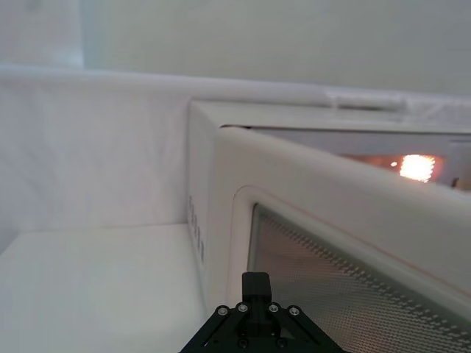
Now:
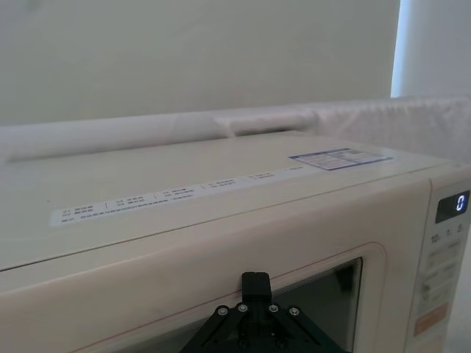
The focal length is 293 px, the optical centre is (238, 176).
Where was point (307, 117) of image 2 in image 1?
[397, 102]
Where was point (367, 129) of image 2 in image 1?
[447, 121]
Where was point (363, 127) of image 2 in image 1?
[444, 118]
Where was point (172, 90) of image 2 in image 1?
[290, 68]
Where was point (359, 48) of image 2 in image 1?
[453, 49]
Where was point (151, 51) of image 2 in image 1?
[281, 36]
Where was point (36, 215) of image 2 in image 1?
[255, 117]
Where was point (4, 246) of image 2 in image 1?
[259, 122]
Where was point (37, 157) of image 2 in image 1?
[207, 100]
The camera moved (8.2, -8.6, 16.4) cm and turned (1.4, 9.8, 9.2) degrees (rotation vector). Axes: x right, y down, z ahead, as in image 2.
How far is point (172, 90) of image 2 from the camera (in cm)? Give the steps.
Same point in image 1: (290, 68)
Lens distortion: small
With the camera's turn undone = (290, 68) rotated by (-1.4, -9.8, -9.2) degrees = (222, 74)
Disparity in x = 222 − 172 = 50 px
Pixels from centre = 222 − 238 = -16 px
Depth = (focal length × move right − pixels from centre × move ahead) / disparity = (293 × 8.2 − (-16) × 16.4) / 50 = (2402.6 − (-262.4)) / 50 = 2665 / 50 = 53.3 cm
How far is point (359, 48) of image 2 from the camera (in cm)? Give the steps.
Same point in image 1: (453, 49)
Lens distortion: small
With the camera's turn undone = (453, 49) rotated by (-1.4, -9.8, -9.2) degrees = (363, 43)
Disparity in y = 43 − 48 = -5 px, too small to triangulate
Estimated depth ≈ 73.2 cm
